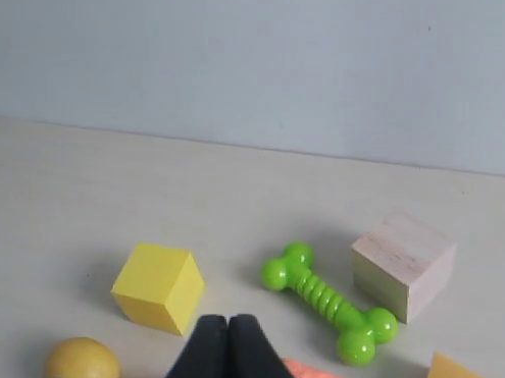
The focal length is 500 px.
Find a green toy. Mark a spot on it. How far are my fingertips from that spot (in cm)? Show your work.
Where the fingertips would meet: at (229, 353), depth ≈ 12.0 cm
Green toy: at (363, 329), depth ≈ 42.9 cm
Ahead = object depth - fingertip depth = 42.9 - 12.0 = 30.9 cm
Right of the fingertips ≈ 11.8 cm
Down from the fingertips ≈ 6.6 cm
Straight-line distance = √(ahead² + right² + down²) = √(30.9² + 11.8² + 6.6²) = 33.7 cm
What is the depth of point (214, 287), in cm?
52.5
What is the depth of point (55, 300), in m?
0.565
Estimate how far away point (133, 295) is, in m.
0.468
